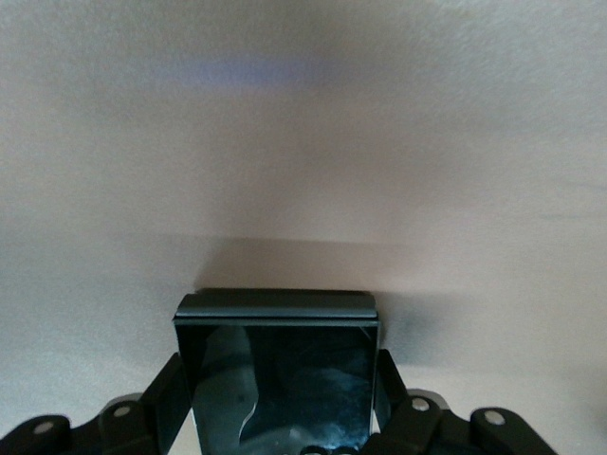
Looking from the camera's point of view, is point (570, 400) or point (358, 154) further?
point (570, 400)

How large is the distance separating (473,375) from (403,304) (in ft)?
0.165

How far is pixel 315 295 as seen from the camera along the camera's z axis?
0.136 metres

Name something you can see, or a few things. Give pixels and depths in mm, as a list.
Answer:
- glossy black phone (280, 378): 139 mm

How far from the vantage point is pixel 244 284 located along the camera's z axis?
0.139 meters

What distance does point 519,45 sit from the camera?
9.4 centimetres

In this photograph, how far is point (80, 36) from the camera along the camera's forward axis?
0.330 ft

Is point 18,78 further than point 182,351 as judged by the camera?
No

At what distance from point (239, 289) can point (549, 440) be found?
0.162 metres

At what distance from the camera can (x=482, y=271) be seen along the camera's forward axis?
5.05 inches

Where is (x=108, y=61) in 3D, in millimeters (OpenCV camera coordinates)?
(-56, -48, 103)

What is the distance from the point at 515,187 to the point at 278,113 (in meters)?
0.076

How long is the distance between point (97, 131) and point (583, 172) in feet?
0.489

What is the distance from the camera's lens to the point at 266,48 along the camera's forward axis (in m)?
0.099

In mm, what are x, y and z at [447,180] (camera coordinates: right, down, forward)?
(44, -15, 113)

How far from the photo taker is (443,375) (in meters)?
0.155

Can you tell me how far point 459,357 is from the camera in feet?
0.489

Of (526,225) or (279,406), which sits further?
(279,406)
